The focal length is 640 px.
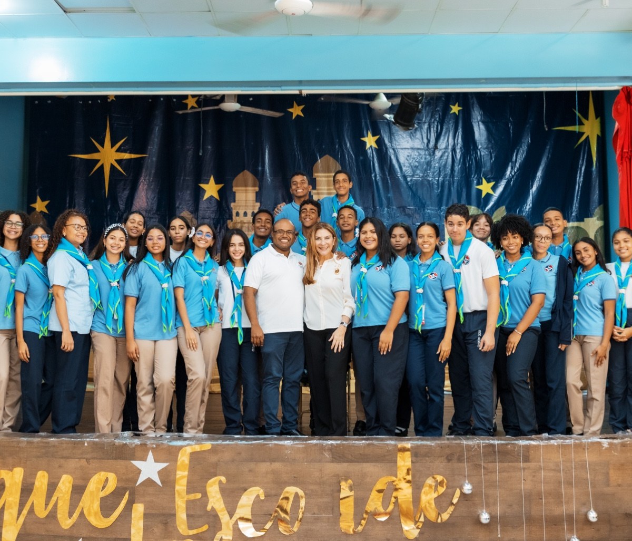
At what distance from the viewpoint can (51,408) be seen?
385 centimetres

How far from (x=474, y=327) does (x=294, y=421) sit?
1.19m

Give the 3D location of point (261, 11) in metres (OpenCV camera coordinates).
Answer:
(-0.34, -1.61, 3.97)

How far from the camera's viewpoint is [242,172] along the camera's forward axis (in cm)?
641

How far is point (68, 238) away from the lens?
388 centimetres

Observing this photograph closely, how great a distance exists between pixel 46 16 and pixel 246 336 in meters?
2.38

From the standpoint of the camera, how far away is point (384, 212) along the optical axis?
20.7ft

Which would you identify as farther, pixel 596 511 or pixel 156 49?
pixel 156 49

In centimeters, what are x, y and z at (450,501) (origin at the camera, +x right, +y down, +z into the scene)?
(62, 107, 296)

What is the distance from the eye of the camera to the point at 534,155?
630 cm

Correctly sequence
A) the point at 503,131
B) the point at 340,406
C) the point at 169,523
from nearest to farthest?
the point at 169,523 → the point at 340,406 → the point at 503,131

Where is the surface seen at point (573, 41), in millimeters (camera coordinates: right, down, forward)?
(1709, -1517, 4227)

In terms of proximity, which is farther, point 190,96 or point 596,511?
point 190,96

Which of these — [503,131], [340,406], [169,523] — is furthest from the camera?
[503,131]

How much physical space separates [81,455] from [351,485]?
1.31 metres

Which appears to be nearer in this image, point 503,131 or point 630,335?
point 630,335

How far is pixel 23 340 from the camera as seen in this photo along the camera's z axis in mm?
3684

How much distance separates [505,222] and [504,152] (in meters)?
2.62

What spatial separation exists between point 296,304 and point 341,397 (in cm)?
61

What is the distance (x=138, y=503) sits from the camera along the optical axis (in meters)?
2.98

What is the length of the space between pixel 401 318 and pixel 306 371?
106cm

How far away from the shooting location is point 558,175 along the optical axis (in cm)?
627

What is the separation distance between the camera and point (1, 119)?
663 centimetres
